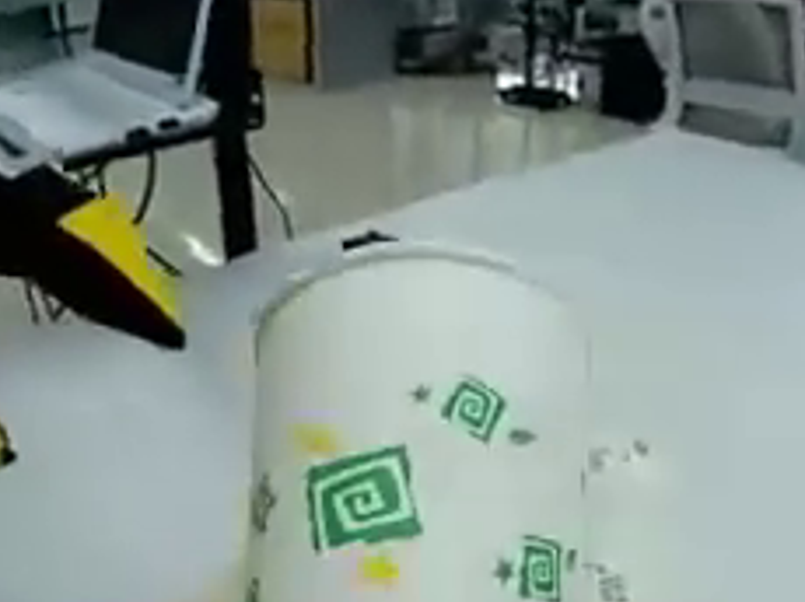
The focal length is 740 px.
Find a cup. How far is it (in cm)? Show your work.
Pixel: (418, 425)
Edges: (248, 501), (584, 518)
Apparent size = √((584 - 248)² + (518 - 501)²) = 336 px
Actual size ≈ 5.4 cm
Depth = focal length × actual size / apparent size = 740 × 5.4 / 336 = 11.9 cm
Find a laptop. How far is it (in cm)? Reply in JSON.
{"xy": [92, 99], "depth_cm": 59.7}
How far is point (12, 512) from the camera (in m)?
0.354
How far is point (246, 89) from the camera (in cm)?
68.6
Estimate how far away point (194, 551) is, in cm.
34.2
